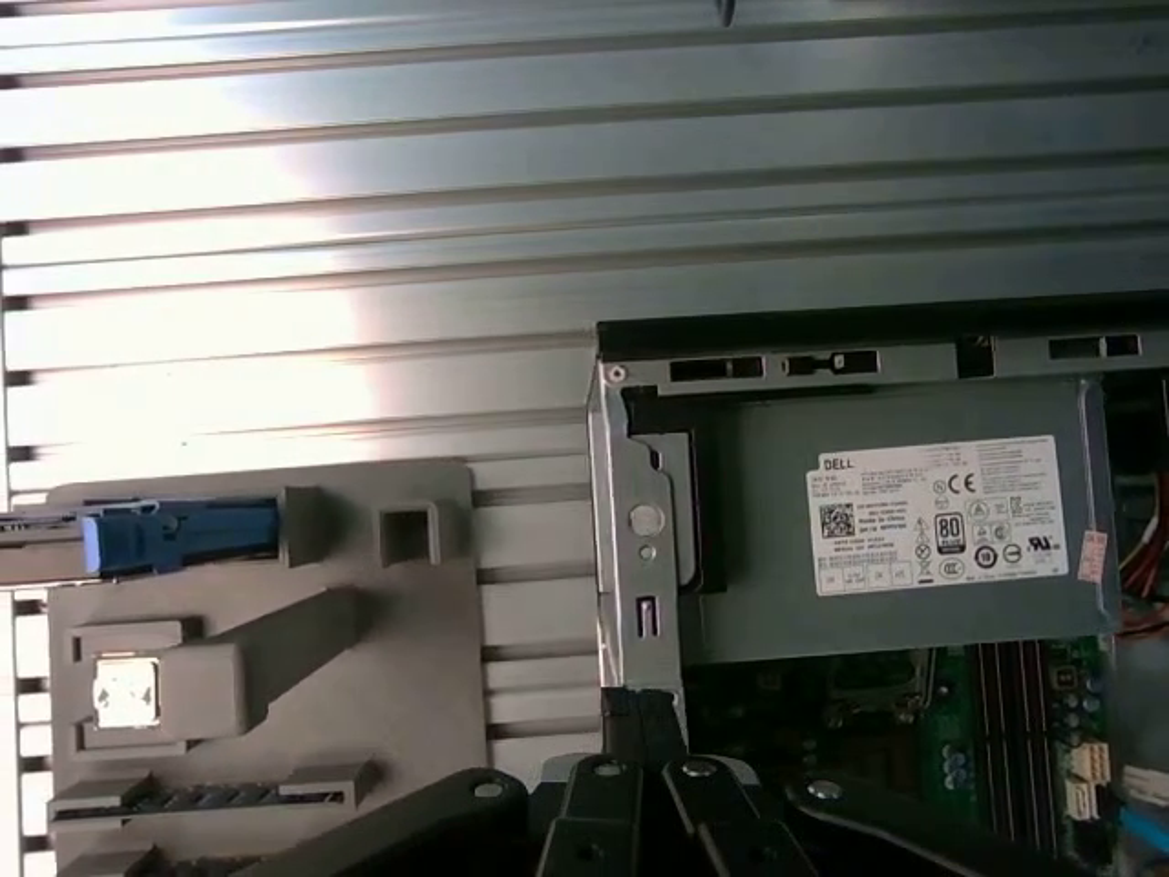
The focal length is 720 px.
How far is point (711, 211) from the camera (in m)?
0.383
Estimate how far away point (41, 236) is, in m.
0.380
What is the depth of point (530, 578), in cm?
37.3
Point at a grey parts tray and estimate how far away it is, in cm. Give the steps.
Location: (391, 707)
Edges: (54, 676), (480, 649)
Span in the image = √((480 − 54)² + (676 − 649)²) = 427 px
Real span ≈ 21.5 cm
Distance = focal length × real span / span in the image = 720 × 21.5 / 427 = 36.3 cm
